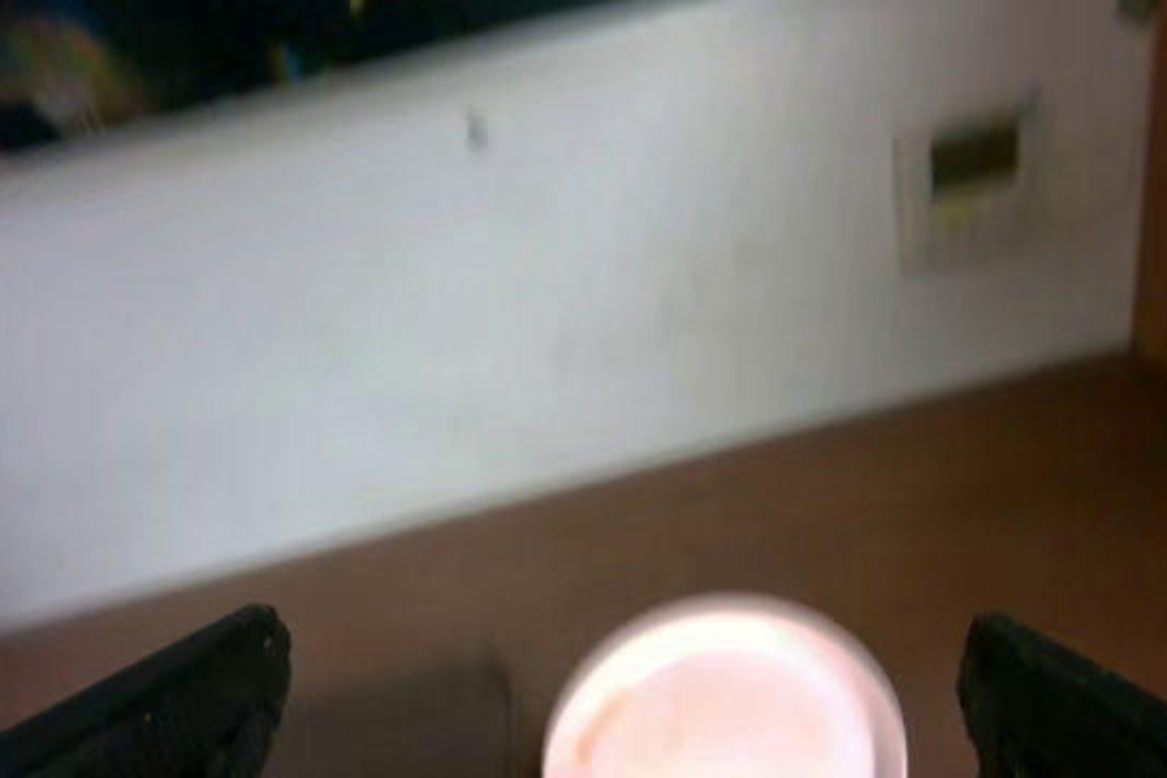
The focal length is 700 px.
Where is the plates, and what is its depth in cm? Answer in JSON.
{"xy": [725, 696], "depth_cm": 42.8}
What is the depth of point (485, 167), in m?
0.571
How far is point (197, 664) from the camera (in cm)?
7.6
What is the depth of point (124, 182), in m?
0.541
